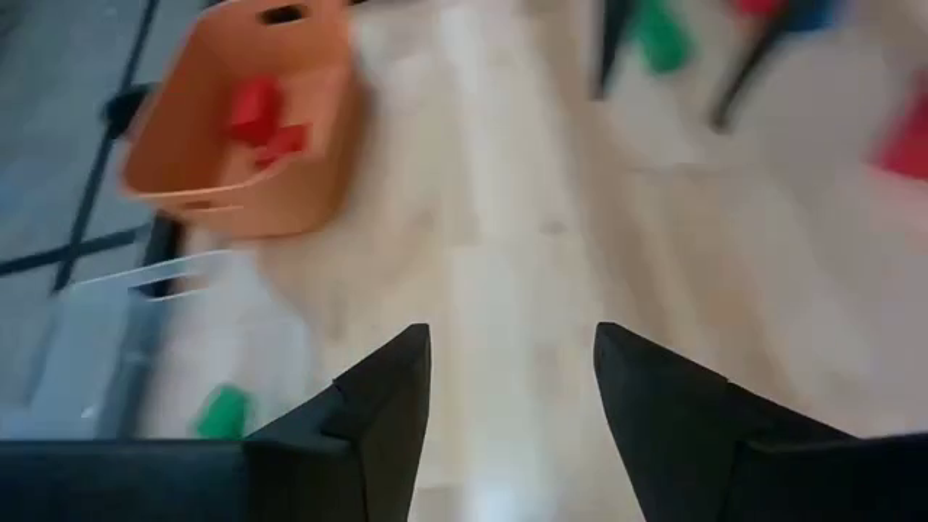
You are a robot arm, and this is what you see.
1. To get the orange bin at pixel x=282, y=38 straight ahead of the gripper, up or down in its camera view?
up
2. gripper to the small red block at pixel x=258, y=96: go left or go right?
left
3. Whether the orange bin at pixel x=282, y=38 is to the gripper's right.
no
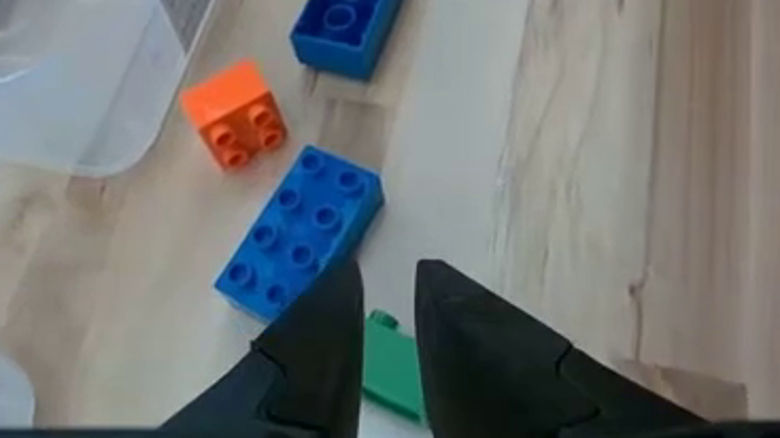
4. To get the green block at pixel x=392, y=388 straight ahead of the gripper, up or down in its camera view?
down
5. gripper to the small orange block at pixel x=232, y=111: go left or go right?
left
6. Whether the green block at pixel x=392, y=388 is to the gripper's right.
yes
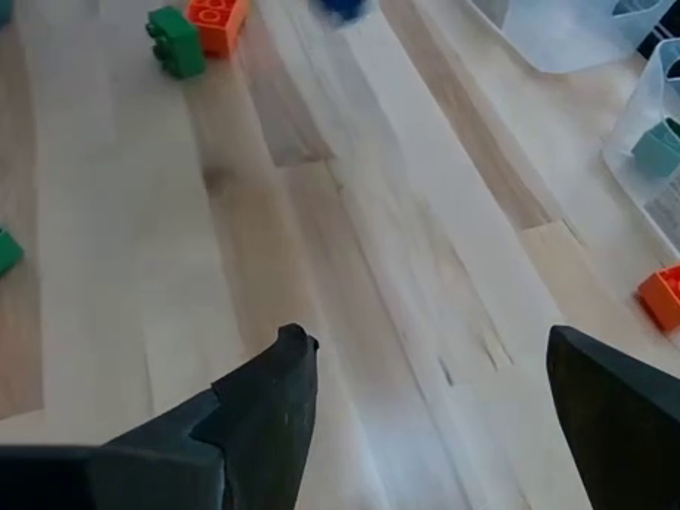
7. gripper to the orange block at pixel x=679, y=295: go left or go right?
right
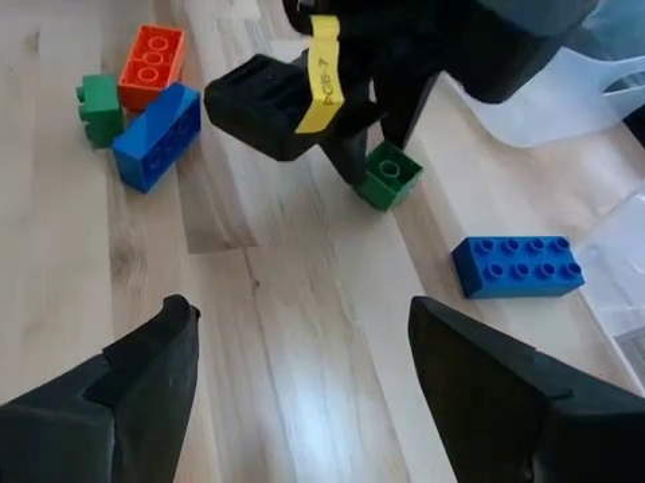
8. gripper to the orange block at pixel x=155, y=59: go left or go right?
left
